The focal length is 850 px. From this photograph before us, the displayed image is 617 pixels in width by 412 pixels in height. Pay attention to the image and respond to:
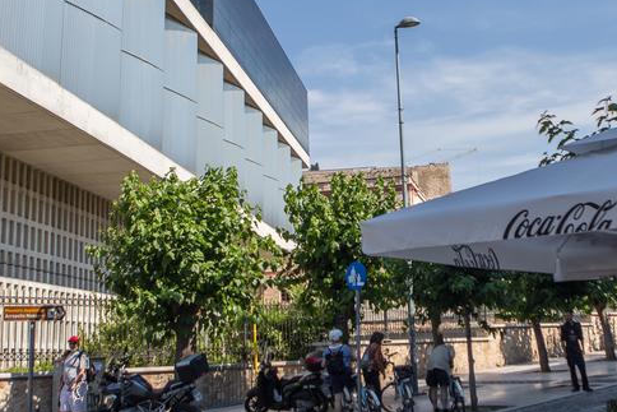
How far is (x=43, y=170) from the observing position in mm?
25781

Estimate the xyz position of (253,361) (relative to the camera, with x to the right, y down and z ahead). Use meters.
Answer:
(-1.43, 4.11, 23.58)

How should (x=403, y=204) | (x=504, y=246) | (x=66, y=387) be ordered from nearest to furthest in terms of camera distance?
1. (x=504, y=246)
2. (x=66, y=387)
3. (x=403, y=204)

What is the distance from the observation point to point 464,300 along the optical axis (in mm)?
19231

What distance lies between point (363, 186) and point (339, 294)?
2.85 m

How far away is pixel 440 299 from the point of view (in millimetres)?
19229

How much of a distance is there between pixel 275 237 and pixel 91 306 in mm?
18568

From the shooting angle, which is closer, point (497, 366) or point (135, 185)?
point (135, 185)

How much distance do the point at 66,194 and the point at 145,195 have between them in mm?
7429

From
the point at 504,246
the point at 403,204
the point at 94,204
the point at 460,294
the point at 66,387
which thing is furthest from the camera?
the point at 94,204

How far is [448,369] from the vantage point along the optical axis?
1790 centimetres

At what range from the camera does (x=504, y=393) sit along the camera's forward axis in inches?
880

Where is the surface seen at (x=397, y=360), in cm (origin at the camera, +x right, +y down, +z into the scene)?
(292, 497, 2817)

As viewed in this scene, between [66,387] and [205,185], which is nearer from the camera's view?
[66,387]

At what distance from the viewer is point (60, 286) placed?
25.6 m

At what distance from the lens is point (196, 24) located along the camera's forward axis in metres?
35.4

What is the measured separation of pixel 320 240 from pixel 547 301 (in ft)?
18.7

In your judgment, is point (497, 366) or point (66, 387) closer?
point (66, 387)

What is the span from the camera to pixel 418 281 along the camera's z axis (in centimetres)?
1932

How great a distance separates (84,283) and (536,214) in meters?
23.1

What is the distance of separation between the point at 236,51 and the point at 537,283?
44.5 metres

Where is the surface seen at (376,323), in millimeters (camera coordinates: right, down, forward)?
(2527, 4224, 31486)

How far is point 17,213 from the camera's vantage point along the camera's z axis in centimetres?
2416
